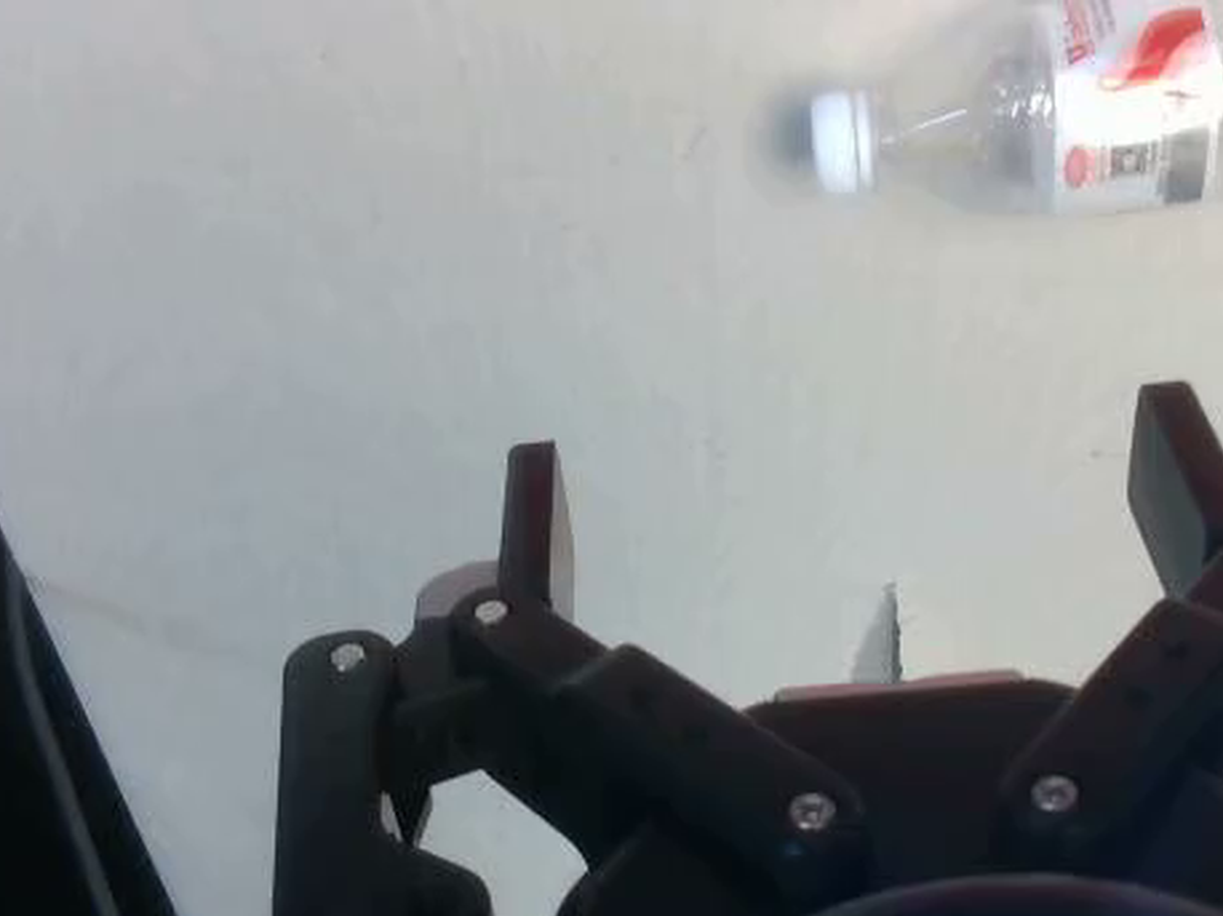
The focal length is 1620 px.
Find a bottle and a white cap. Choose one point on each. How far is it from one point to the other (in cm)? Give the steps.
Bottle: pixel (1101, 105), depth ≈ 48.7 cm
White cap: pixel (845, 145), depth ≈ 51.6 cm
Offset in the image plane ≈ 7.3 cm
Depth offset = 51.6 - 48.7 = 2.9 cm
Straight-line distance = √(offset in the image plane² + depth offset²) = √(7.3² + 2.9²) = 7.9 cm
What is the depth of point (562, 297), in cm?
60.5
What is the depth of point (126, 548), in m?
0.70
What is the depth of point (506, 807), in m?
0.81
